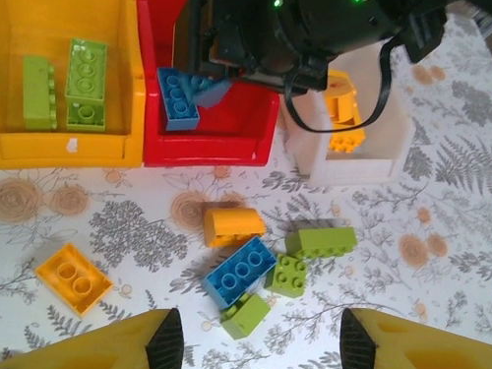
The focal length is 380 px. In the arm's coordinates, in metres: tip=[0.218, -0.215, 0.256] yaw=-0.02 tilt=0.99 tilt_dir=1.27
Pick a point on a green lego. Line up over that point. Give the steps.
Green lego: at (241, 319)
Spot straight below the gripper: (136, 368)
Error right in the picture ≈ 0.072 m
Error up in the picture ≈ 0.035 m
Picture right, in the arm's axes = (cos(yaw), sin(yaw)) = (cos(-0.02), sin(-0.02)) = (1.000, -0.020)
Picture up, in the arm's axes = (-sin(yaw), cos(yaw)) = (0.020, 1.000)
Move = error right × picture right + error up × picture up = 0.072 × (1.000, -0.020) + 0.035 × (0.020, 1.000) = (0.073, 0.034) m
New position = tip + move = (0.218, -0.215) + (0.073, 0.034) = (0.291, -0.181) m
Distance to move = √(0.073² + 0.034²) = 0.081 m
Lined up already (within 0.02 m)? 0.081 ≥ 0.02, so no
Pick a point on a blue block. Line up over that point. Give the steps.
Blue block: at (254, 260)
Spot straight below the gripper: (136, 368)
Error right in the picture ≈ 0.089 m
Error up in the picture ≈ 0.090 m
Picture right, in the arm's axes = (cos(yaw), sin(yaw)) = (cos(-0.02), sin(-0.02)) = (1.000, -0.020)
Picture up, in the arm's axes = (-sin(yaw), cos(yaw)) = (0.020, 1.000)
Move = error right × picture right + error up × picture up = 0.089 × (1.000, -0.020) + 0.090 × (0.020, 1.000) = (0.091, 0.088) m
New position = tip + move = (0.218, -0.215) + (0.091, 0.088) = (0.309, -0.127) m
Distance to move = √(0.091² + 0.088²) = 0.127 m
Lined up already (within 0.02 m)? 0.127 ≥ 0.02, so no
